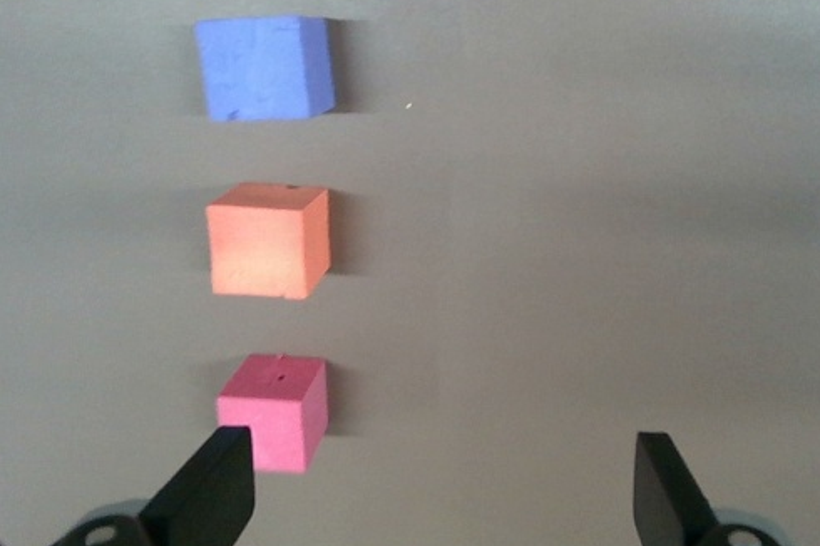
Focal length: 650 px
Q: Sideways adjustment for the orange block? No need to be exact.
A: Taken left-right from the claw, the orange block is located 5in left.
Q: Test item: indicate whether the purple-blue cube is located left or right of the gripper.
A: To center on the purple-blue cube, the arm must translate left.
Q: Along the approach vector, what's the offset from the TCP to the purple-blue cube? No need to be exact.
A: Looking down the gripper's axis, the fingertips are behind the purple-blue cube by 9in.
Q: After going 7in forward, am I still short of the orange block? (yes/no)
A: Yes.
